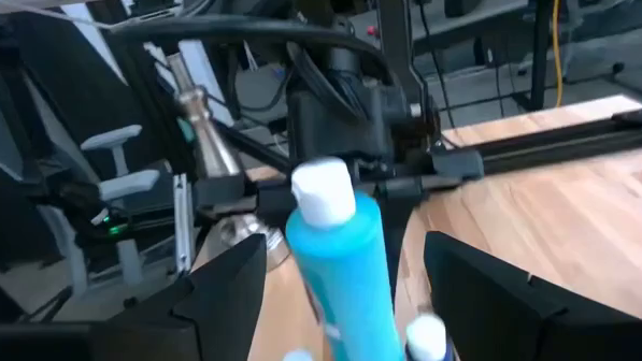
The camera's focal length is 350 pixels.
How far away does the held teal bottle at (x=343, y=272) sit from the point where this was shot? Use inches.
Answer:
approximately 5.9 inches
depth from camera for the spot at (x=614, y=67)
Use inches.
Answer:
approximately 101.4 inches
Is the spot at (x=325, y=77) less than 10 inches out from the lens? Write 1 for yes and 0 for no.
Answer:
1
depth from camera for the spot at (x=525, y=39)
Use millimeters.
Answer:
approximately 2852 millimeters
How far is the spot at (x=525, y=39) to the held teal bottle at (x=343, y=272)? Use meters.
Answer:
approximately 3.390 meters
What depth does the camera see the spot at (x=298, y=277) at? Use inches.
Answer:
approximately 17.9 inches
